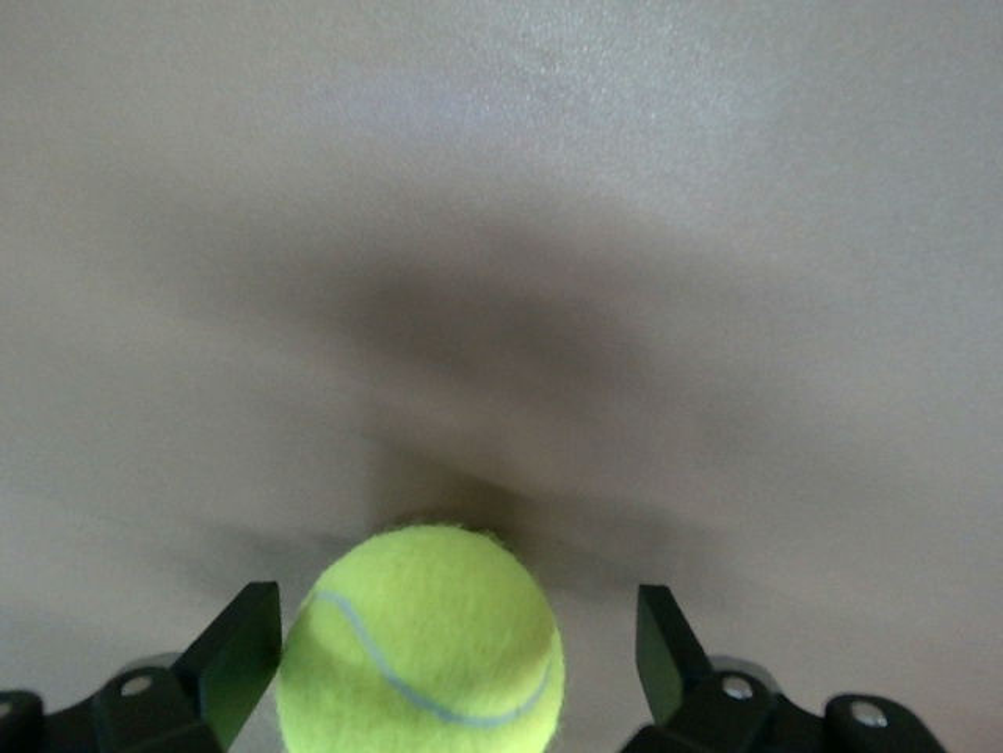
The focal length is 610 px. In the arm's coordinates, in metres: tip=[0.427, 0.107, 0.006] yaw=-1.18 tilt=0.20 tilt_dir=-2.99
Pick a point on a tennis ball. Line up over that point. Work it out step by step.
Tennis ball: at (423, 650)
Where the gripper would land: (469, 573)
Error right in the picture ≈ -0.004 m
Error up in the picture ≈ 0.019 m (measured in the arm's xy plane; from this camera angle, the point appears below the landing spot)
Picture right, in the arm's axes = (cos(yaw), sin(yaw)) = (cos(-1.18), sin(-1.18)) = (0.381, -0.925)
Picture up, in the arm's axes = (-sin(yaw), cos(yaw)) = (0.925, 0.381)
Move = error right × picture right + error up × picture up = -0.004 × (0.381, -0.925) + 0.019 × (0.925, 0.381) = (0.016, 0.011) m
New position = tip + move = (0.427, 0.107) + (0.016, 0.011) = (0.443, 0.118) m
Length of the move = √(0.016² + 0.011²) = 0.019 m
Lined up to begin with (within 0.02 m)? 0.019 < 0.02, so yes
